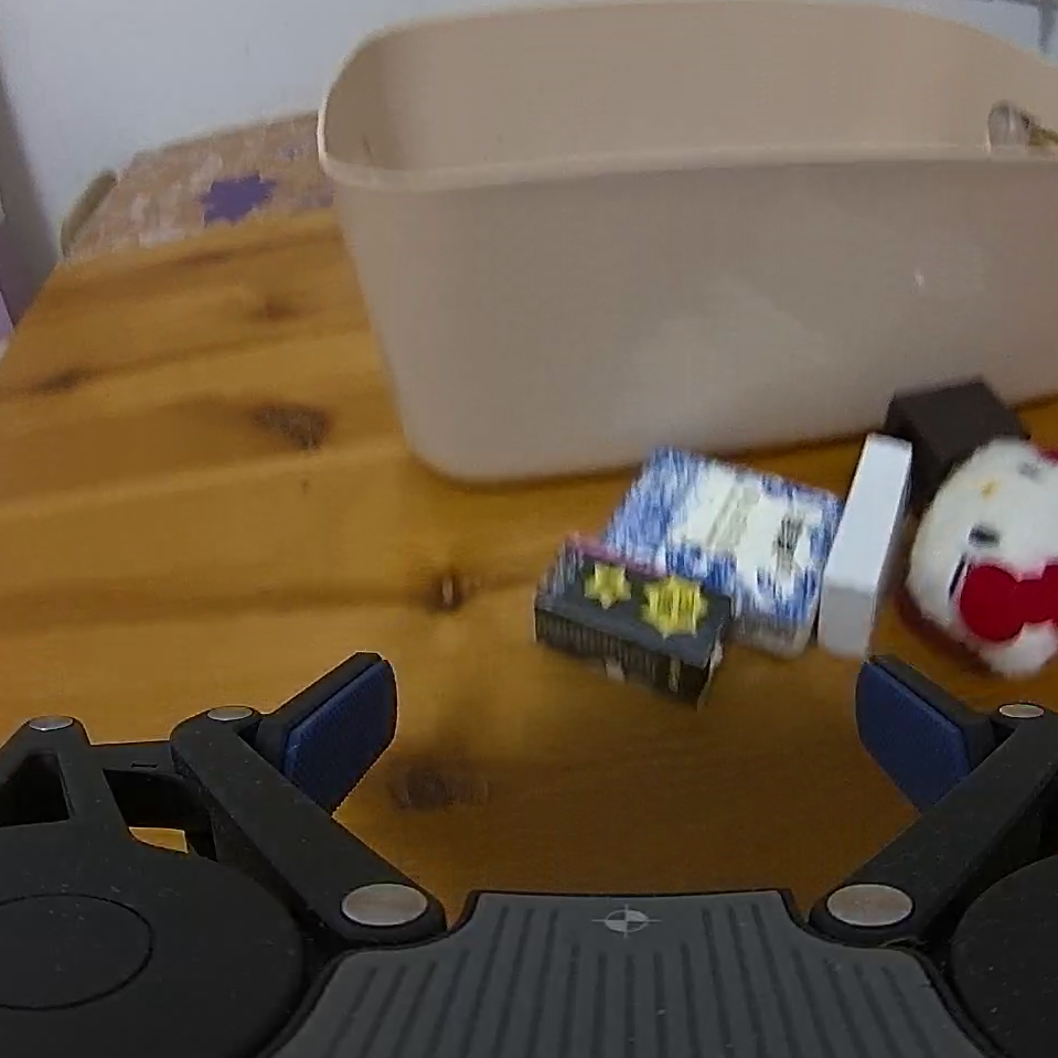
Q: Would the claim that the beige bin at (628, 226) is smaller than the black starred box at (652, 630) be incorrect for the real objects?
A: yes
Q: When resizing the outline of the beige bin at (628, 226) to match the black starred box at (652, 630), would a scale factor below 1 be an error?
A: no
